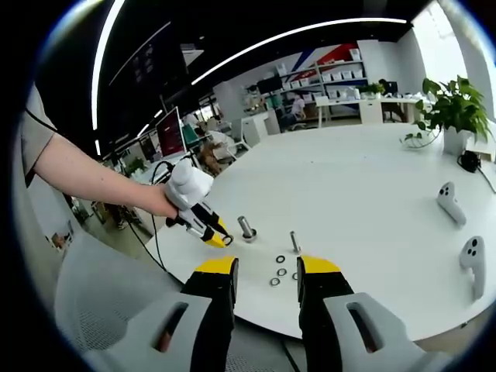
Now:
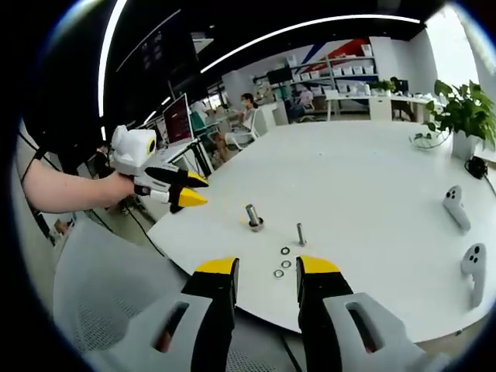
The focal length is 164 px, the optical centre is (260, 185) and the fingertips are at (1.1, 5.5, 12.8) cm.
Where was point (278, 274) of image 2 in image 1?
[274, 282]
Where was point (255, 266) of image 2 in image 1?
[250, 275]
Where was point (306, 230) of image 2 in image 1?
[299, 237]
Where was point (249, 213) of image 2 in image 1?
[242, 225]
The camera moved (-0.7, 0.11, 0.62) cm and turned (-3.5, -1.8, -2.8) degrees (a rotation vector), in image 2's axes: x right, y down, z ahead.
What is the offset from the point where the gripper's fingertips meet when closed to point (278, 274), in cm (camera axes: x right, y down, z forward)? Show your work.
Same point in image 1: (274, 282)
Lens distortion: too large to triangulate
Depth ≈ 26.9 cm
Right of the camera ≈ 3.3 cm
Down from the camera ≈ 16.4 cm
Offset = (right, down, depth) - fingertips = (3.3, 16.4, 26.9) - (1.1, 5.5, 12.8) = (2.2, 10.9, 14.1) cm
Between the fingers? no
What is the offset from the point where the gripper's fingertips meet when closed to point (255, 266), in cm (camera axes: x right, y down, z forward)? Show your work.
Same point in image 1: (250, 275)
Lens distortion: too large to triangulate
Depth ≈ 29.6 cm
Right of the camera ≈ -1.0 cm
Down from the camera ≈ 16.0 cm
Offset = (right, down, depth) - fingertips = (-1.0, 16.0, 29.6) - (1.1, 5.5, 12.8) = (-2.1, 10.5, 16.8) cm
Between the fingers? no
